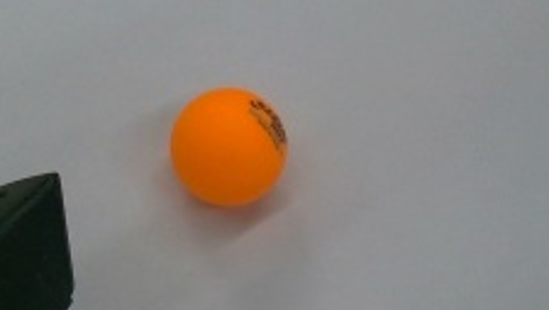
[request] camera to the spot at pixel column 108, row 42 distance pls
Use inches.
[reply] 8.7 inches
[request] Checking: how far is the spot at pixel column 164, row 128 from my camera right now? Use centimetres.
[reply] 20.5 centimetres
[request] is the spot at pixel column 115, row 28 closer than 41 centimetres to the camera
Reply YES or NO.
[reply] YES
